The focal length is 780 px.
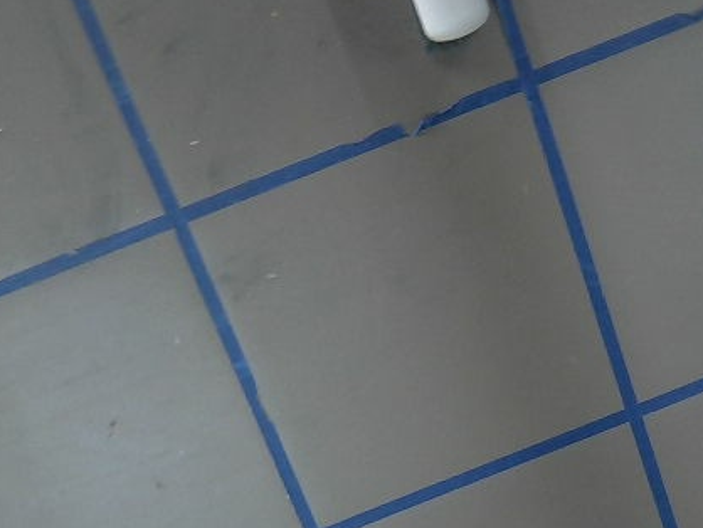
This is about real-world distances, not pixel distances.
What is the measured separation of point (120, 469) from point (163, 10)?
11.74 inches

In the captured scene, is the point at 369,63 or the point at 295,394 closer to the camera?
the point at 369,63

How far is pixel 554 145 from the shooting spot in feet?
1.638

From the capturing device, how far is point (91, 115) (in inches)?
19.32

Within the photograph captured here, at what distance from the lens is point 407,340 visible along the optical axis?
1.704 ft

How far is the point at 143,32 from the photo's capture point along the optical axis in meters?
0.483

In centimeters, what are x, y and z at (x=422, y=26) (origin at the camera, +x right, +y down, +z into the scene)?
(4.1, -13.6, 44.9)

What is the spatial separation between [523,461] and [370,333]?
0.468 ft

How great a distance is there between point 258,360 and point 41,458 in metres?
0.159

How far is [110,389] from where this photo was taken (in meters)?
0.521

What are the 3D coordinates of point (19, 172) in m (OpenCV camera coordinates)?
(-0.205, -0.056, 0.496)

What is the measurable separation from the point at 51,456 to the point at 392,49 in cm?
34.8

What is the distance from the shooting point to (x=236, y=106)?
492mm

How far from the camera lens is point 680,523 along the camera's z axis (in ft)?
1.798

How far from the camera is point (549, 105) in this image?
19.49 inches

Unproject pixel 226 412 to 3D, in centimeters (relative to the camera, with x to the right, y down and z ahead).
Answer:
(-8.4, 10.0, 52.6)

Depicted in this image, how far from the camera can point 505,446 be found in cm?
53.4

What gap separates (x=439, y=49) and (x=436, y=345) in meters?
0.191

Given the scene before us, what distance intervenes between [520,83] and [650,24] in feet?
0.293

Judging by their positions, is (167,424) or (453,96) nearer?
(453,96)
